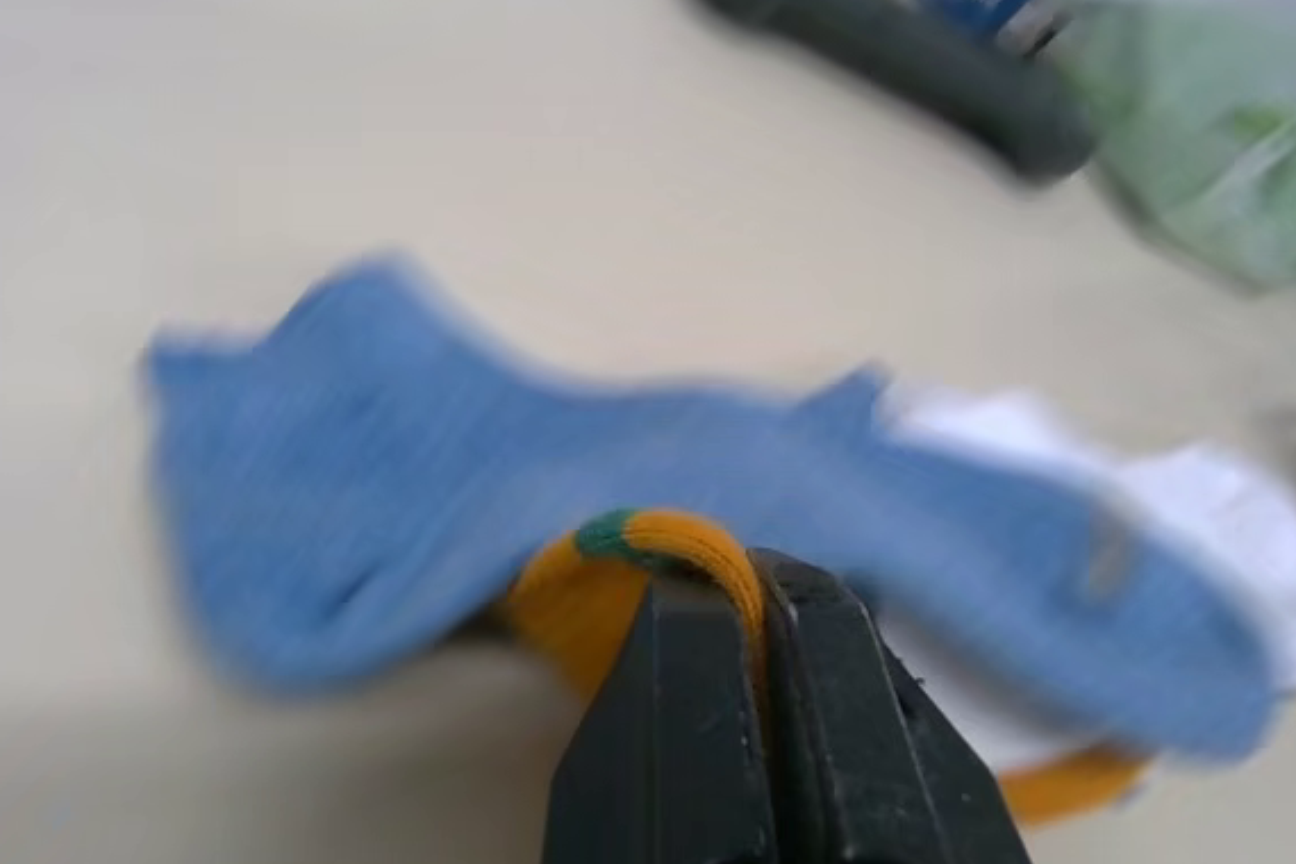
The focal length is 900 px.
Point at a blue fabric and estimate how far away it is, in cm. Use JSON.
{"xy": [367, 469], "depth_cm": 14.4}
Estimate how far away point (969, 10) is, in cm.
49.9
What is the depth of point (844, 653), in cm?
7.2
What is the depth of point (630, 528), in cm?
9.0
